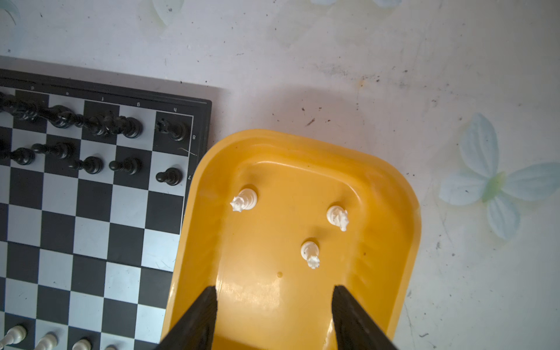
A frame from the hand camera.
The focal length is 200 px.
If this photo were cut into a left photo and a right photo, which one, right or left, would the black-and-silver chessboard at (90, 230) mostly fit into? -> Left
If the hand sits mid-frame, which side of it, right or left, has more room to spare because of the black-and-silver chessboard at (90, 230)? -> Right
